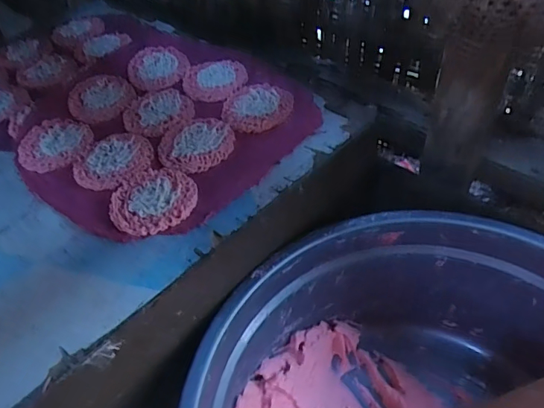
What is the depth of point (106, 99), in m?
0.557
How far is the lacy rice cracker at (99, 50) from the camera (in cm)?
65.5
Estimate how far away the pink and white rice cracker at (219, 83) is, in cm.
55.9
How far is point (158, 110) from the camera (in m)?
0.527
